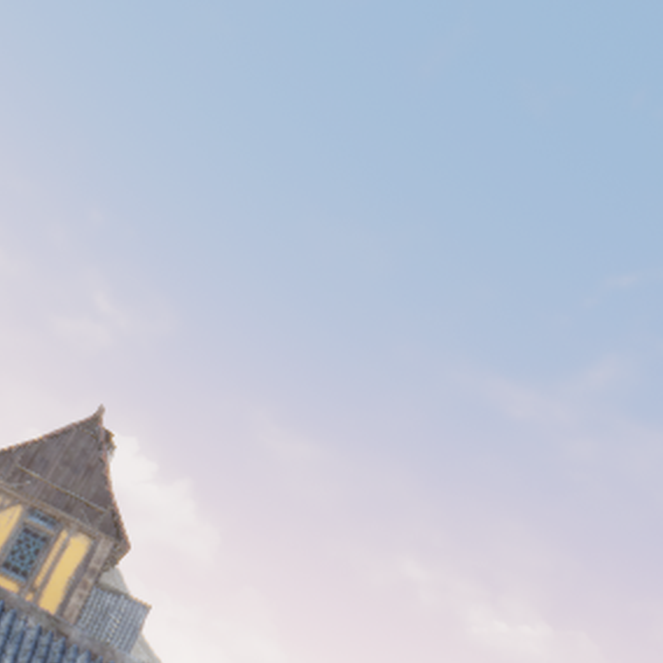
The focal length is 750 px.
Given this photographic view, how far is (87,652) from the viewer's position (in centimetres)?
926

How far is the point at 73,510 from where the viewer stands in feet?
63.3

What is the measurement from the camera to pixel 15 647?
8498 mm

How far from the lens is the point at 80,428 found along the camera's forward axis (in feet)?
66.7

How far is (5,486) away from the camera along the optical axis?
1863 cm

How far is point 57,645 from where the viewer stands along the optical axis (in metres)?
9.03

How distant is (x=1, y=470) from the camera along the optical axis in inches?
744

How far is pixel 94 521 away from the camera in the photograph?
19.4m

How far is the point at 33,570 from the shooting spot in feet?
59.5

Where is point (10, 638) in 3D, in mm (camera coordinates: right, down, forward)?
(-3994, 3812, 8611)

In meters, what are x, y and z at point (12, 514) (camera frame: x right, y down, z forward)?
(-8.46, 4.87, 18.47)
